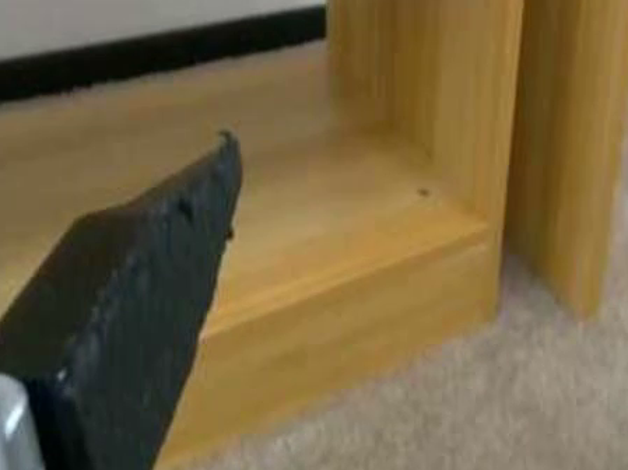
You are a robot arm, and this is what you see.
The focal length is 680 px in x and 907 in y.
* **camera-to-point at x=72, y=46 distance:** 1078 mm
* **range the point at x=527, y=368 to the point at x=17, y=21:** 807 mm
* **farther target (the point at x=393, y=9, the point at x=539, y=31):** The point at x=393, y=9
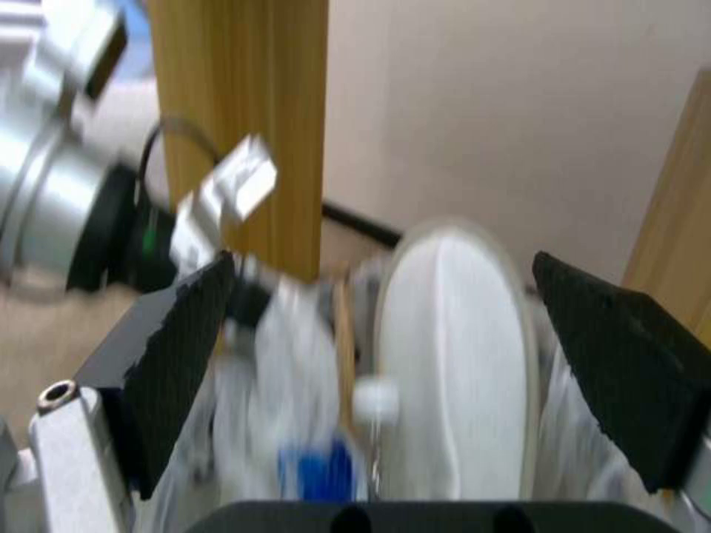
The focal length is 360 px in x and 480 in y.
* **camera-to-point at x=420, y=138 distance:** 1031 mm
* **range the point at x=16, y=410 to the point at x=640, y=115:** 1260 mm
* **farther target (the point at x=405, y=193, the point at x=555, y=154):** The point at x=405, y=193
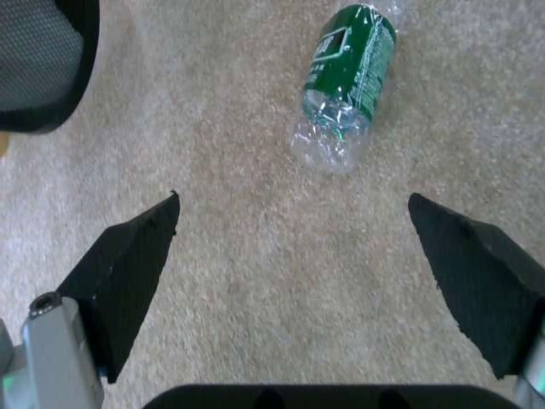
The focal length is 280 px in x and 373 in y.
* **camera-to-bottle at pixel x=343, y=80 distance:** 196 mm
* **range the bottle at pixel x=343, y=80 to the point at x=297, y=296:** 137 mm
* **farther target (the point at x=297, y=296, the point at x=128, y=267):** The point at x=297, y=296
